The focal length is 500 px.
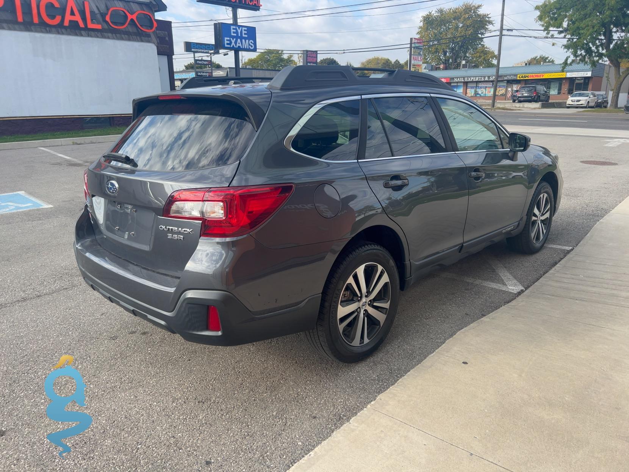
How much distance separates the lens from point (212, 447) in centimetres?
250

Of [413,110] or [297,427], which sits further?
[413,110]

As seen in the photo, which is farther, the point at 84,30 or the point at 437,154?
the point at 84,30

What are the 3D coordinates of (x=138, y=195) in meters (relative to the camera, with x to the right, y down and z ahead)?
(-0.98, -0.22, 2.79)

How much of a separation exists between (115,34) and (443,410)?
80.2 feet

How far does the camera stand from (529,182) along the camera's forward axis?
4.81m

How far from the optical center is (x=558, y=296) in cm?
425

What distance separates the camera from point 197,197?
254 centimetres

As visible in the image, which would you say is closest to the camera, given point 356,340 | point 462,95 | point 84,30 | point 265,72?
point 356,340

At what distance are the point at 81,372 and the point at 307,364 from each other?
1.42 m

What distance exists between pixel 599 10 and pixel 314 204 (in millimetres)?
47195

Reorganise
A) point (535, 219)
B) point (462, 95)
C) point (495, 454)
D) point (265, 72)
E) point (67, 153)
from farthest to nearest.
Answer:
point (265, 72) → point (67, 153) → point (535, 219) → point (462, 95) → point (495, 454)

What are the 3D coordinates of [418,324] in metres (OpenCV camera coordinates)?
(0.79, 0.67, 3.81)

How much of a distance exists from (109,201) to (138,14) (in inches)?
931

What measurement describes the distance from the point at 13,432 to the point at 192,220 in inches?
56.6

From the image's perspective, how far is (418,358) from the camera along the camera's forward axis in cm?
332

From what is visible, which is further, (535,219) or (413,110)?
(535,219)

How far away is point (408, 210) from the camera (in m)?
3.34

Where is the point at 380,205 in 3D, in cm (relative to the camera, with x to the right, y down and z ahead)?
(41, -19, 311)

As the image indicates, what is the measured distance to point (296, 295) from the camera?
9.00ft

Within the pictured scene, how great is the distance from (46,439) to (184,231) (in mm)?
1259

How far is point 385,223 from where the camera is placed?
315cm

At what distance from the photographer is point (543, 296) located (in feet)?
13.9
